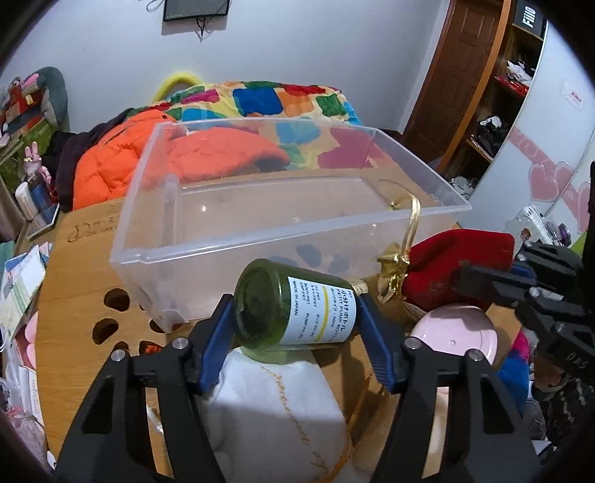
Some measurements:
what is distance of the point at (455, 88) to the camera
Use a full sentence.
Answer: Relative to the camera, the point at (455, 88) sits at a depth of 133.9 cm.
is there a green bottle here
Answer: Yes.
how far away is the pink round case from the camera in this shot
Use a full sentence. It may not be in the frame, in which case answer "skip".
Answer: From the viewpoint of this photo, the pink round case is 10.3 cm away.
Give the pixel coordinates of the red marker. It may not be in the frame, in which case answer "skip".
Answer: skip
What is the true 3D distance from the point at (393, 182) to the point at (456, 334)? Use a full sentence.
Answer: The point at (393, 182) and the point at (456, 334) sit about 19.4 cm from each other.
